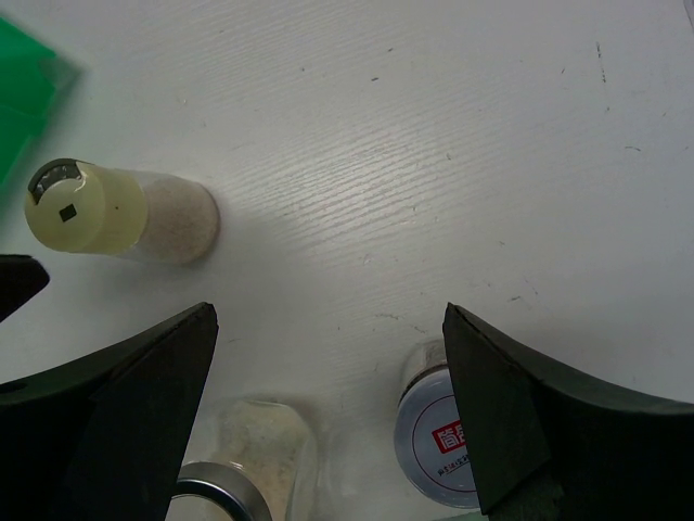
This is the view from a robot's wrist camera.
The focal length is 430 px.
Input: What distance is the spot at x=339, y=224 from the camera at?
[A] 19.6 centimetres
[B] 43.9 centimetres
[C] 65.8 centimetres
[D] 29.3 centimetres
Output: D
Input: Can you tell how far the spot at x=574, y=385 is from the camera?
[A] 3.6 centimetres
[B] 7.9 centimetres
Output: B
Input: Which is closer to the camera if you compare the spot at x=467, y=37 and the spot at x=453, y=411?
[A] the spot at x=453, y=411
[B] the spot at x=467, y=37
Output: A
Input: Is the spot at x=672, y=328 more distant from the camera than 59 centimetres?
[A] Yes
[B] No
Output: B
Input: What distance separates the spot at x=500, y=75 from the camera?
[A] 27.4 centimetres
[B] 16.3 centimetres
Output: A
